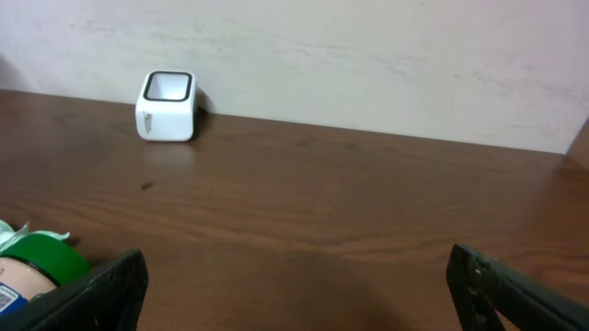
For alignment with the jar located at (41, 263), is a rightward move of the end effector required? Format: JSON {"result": false}
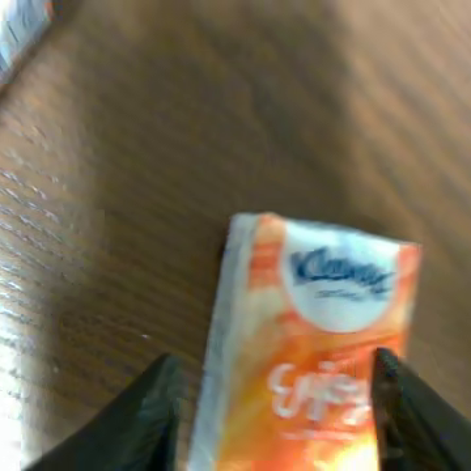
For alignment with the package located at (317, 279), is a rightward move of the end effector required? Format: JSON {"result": true}
